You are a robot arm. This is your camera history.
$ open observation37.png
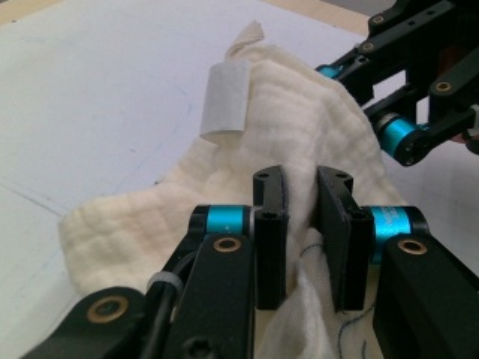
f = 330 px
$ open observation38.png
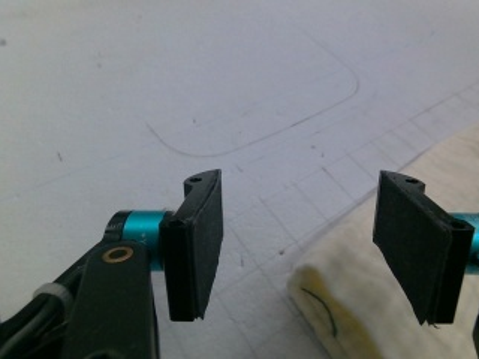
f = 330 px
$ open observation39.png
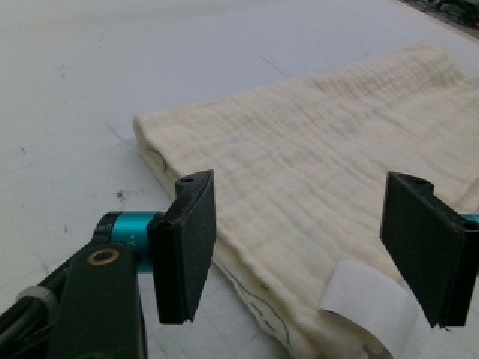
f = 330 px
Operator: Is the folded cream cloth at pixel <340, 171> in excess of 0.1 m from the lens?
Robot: yes
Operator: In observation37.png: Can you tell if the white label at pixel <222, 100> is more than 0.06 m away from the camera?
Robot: yes
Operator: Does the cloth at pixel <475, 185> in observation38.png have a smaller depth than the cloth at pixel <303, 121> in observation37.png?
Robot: no
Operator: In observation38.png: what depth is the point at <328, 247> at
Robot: 0.12 m
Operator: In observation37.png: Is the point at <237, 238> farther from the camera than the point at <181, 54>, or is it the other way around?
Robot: the point at <181, 54>
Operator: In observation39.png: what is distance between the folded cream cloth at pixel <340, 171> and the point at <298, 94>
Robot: 0.07 m
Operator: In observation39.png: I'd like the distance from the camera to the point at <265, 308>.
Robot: 0.13 m
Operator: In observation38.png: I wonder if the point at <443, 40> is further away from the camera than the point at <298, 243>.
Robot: yes
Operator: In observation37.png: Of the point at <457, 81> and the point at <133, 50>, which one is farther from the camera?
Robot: the point at <133, 50>
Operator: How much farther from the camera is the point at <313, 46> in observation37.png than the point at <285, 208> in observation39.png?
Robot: 0.17 m
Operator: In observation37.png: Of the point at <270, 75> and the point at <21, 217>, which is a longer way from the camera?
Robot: the point at <21, 217>
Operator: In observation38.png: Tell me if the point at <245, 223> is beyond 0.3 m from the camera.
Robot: no
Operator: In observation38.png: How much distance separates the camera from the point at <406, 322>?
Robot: 0.11 m
